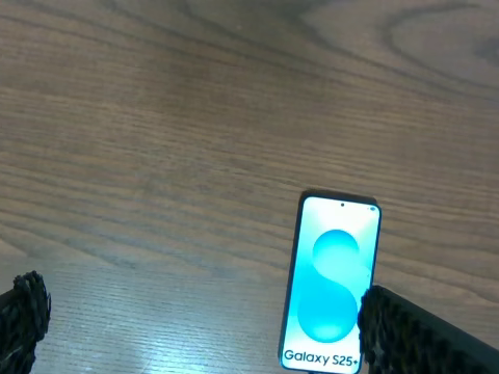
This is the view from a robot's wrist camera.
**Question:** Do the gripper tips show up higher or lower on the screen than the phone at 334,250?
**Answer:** In the picture, the gripper tips appear lower than the phone at 334,250.

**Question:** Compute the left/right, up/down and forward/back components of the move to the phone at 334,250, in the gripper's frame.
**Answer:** It's 0.118 m to the right, 0.113 m down and 0.177 m forward.

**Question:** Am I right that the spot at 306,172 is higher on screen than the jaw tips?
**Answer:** Yes.

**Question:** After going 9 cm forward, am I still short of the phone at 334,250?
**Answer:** Yes

